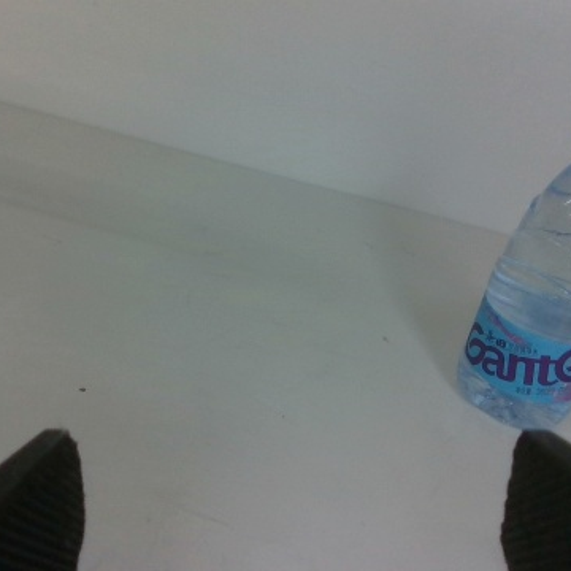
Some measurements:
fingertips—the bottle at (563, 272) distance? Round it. 0.27 metres.
